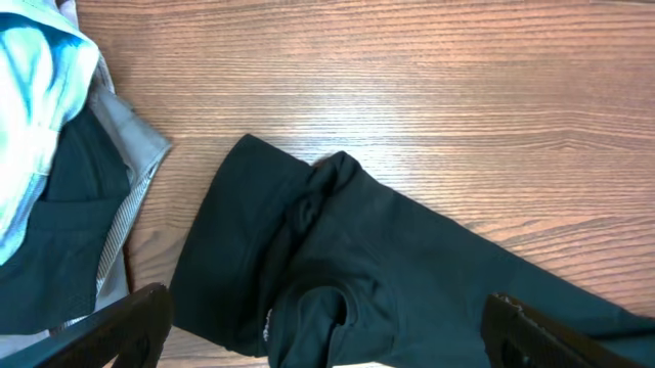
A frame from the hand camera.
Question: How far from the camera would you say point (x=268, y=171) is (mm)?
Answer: 331 millimeters

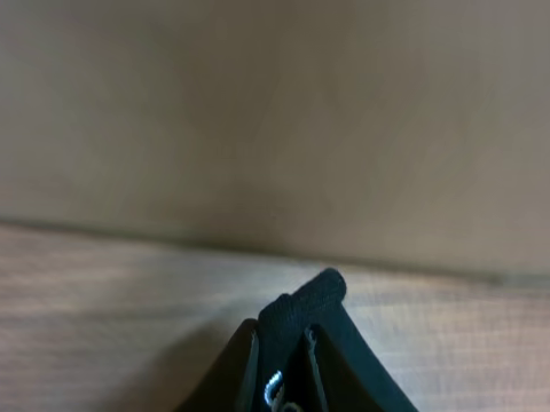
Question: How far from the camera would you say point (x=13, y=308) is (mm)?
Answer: 170 millimeters

